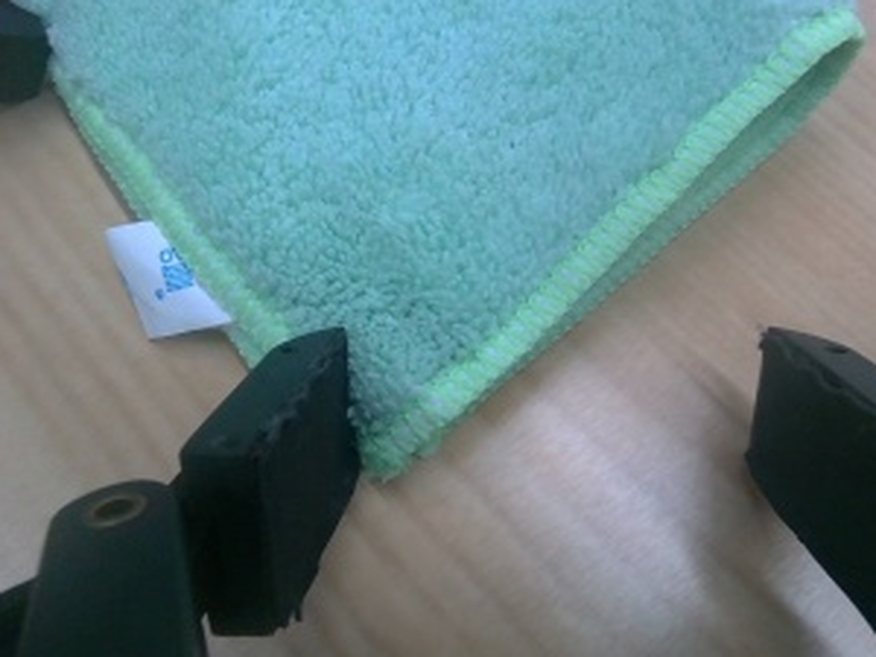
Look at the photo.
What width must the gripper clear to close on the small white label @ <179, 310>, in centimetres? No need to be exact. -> I'd estimate 1 centimetre.
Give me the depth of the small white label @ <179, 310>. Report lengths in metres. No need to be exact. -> 0.11 metres.
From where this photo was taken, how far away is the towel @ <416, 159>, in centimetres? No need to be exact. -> It's 11 centimetres away.
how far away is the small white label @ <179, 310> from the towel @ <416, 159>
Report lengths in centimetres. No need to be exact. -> Estimated: 5 centimetres.
